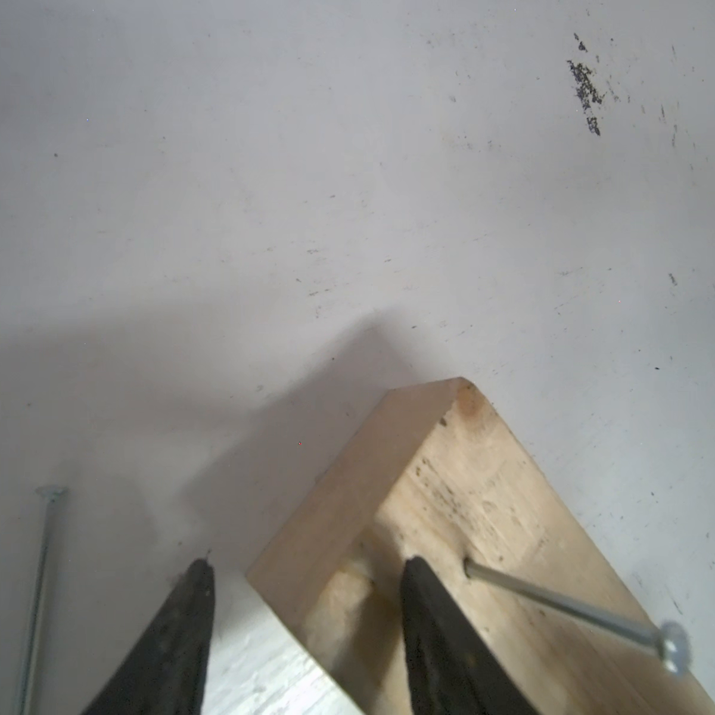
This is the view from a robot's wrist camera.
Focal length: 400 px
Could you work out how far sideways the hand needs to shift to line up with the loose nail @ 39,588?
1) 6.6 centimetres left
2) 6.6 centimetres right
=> 1
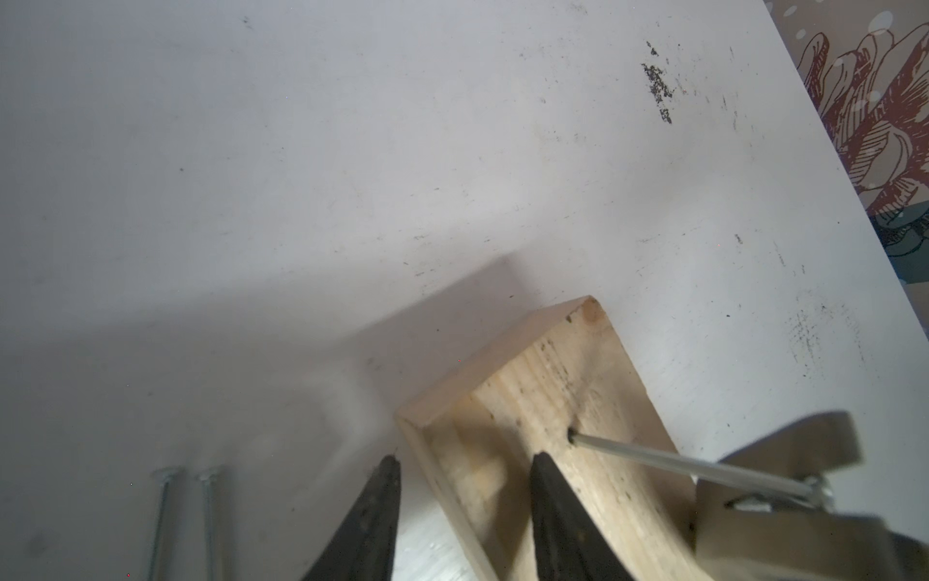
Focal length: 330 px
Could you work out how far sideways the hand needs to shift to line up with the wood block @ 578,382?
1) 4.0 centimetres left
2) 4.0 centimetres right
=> 2
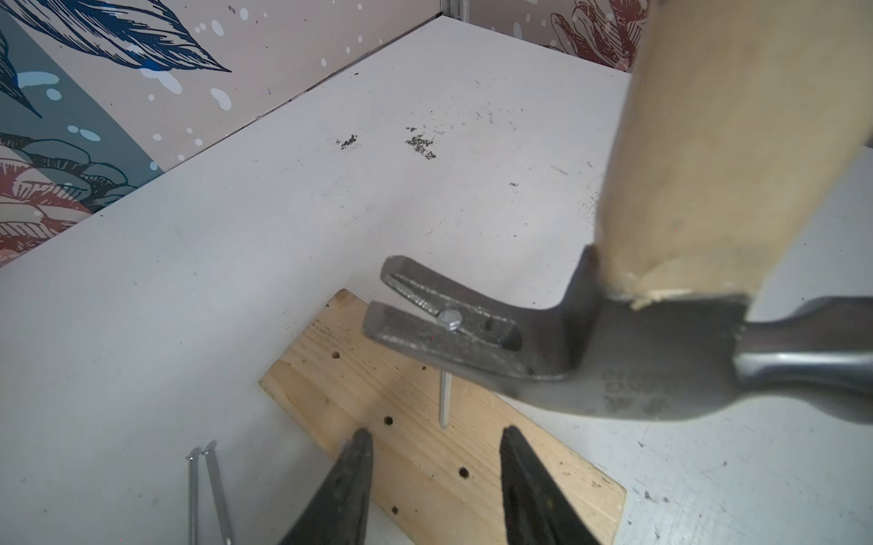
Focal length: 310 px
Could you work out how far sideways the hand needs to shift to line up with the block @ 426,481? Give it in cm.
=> 0.4 centimetres left.
